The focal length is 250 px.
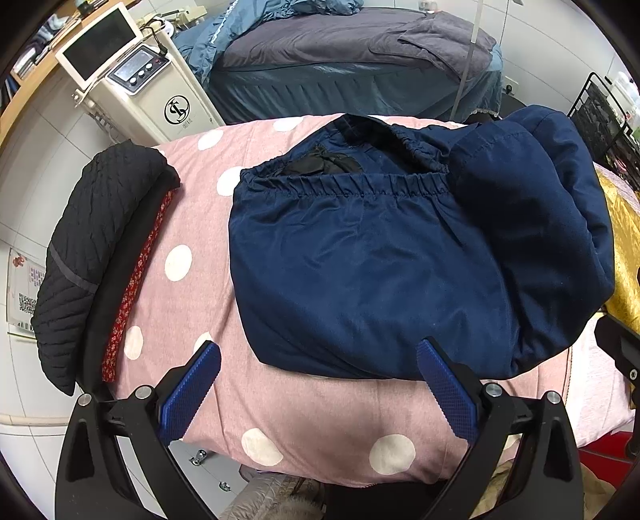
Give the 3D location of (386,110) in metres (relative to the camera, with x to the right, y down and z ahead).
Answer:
(0.269, -0.633, 0.815)

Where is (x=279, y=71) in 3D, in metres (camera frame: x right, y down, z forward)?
(-0.180, -0.895, 0.839)

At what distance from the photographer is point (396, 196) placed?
0.250 metres

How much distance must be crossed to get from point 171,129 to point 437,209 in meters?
1.118

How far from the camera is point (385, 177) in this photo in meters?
0.252

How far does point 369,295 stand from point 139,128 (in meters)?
1.115

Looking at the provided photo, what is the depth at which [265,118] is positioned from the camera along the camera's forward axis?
4.151 feet

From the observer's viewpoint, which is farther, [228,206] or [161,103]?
[161,103]

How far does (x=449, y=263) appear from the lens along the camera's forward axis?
0.201 meters

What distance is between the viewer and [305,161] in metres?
0.352

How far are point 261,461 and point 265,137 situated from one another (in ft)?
1.992

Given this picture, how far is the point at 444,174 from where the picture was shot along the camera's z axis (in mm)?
234

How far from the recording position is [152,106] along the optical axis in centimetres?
66.4

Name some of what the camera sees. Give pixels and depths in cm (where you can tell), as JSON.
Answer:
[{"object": "white machine", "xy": [136, 80]}, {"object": "pink polka-dot bedding", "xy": [320, 416], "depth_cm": 29.0}, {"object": "folded black quilted garment", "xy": [96, 248]}, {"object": "blue bed", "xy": [352, 68], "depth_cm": 67.8}]

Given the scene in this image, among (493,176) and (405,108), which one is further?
(405,108)

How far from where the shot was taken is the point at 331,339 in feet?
0.701

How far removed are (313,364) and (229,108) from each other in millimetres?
1635

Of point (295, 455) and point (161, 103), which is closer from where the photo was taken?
point (295, 455)
